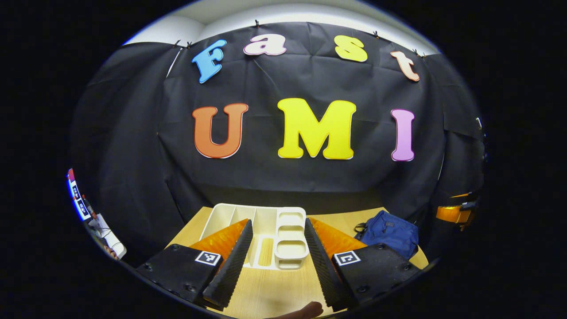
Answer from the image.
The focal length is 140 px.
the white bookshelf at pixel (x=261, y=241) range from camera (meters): 0.470
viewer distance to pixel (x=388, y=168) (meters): 0.531
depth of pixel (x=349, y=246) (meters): 0.076
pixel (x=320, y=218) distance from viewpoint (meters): 0.618
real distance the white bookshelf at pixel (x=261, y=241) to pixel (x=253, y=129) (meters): 0.523
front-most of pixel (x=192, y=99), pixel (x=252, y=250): pixel (x=252, y=250)
